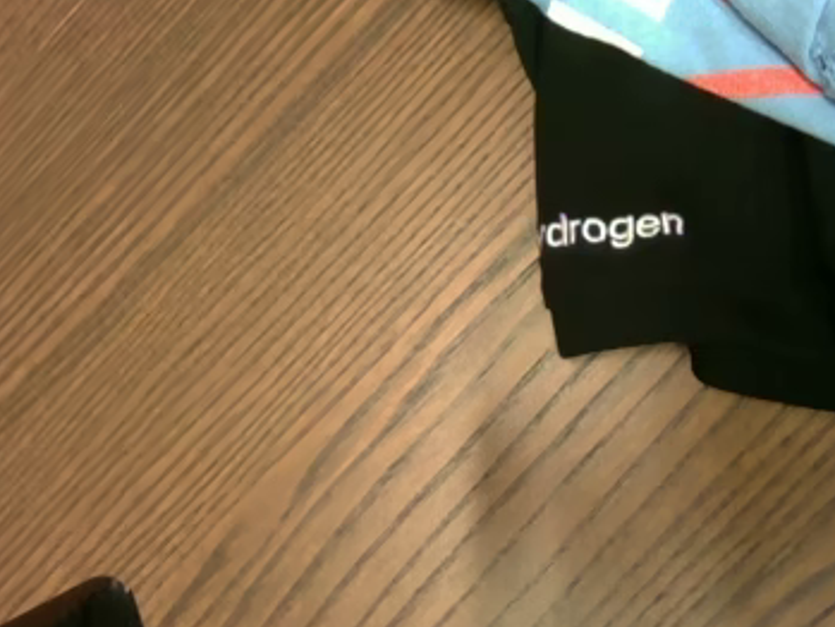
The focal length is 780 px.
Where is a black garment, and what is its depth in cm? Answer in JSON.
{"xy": [764, 254], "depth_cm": 21.4}
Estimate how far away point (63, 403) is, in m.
0.264
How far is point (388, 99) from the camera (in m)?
0.248
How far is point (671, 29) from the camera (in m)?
0.221
